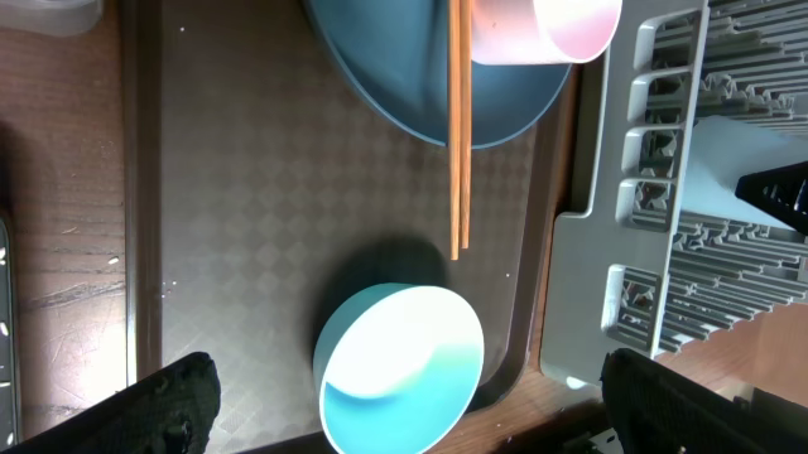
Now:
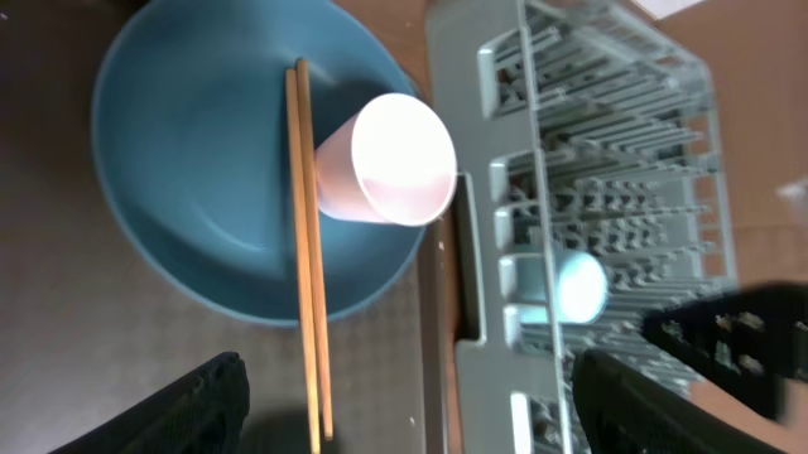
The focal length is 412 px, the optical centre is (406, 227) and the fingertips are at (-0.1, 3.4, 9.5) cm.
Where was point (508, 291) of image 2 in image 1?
[629, 166]
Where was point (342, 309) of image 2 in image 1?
[479, 144]
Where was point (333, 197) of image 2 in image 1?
[489, 28]
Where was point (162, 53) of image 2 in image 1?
out of view
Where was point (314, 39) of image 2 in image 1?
out of view
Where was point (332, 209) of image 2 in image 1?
[482, 47]
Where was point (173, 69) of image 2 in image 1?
out of view
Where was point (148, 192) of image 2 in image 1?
out of view
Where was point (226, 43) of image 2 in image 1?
out of view
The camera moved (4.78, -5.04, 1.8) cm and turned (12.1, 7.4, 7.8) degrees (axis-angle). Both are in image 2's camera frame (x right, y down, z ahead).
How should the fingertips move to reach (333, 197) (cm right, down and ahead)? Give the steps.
Match in image 1: (489, 28)
Lens distortion: small
Without the rotation = (489, 28) rotated by (-12.1, -7.4, -7.8) degrees = (411, 123)
Disparity in x = 411 − 333 = 78 px
Pixels from centre = 411 − 406 = 5 px
Depth = (focal length × move right − pixels from centre × move ahead) / disparity = (412 × 4.78 − 5 × 1.8) / 78 = (1969.36 − 9) / 78 = 1960.36 / 78 = 25.1 cm
Right of the camera = (x − centre x) × depth / focal length = (333 − 406) × 25.1 / 412 = -4.4 cm
Down from the camera = (y − centre y) × depth / focal length = (197 − 227) × 25.1 / 412 = -1.8 cm
From the fingertips = (right, down, depth) − fingertips = (-4.4, -1.8, 25.1) − (-0.1, 3.4, 9.5) = (-4.3, -5.2, 15.6) cm
Would the fingertips close on that exact spot? no
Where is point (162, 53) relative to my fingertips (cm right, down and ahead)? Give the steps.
Match in image 1: out of view, so can't triangulate
Depth by eye ≈ 21.4 cm
Right of the camera ≈ -12.9 cm
Down from the camera ≈ -9.2 cm
From the fingertips = (right, down, depth) − fingertips = (-12.9, -9.2, 21.4) − (-0.1, 3.4, 9.5) = (-12.8, -12.6, 11.9) cm
Would the fingertips close on that exact spot? no
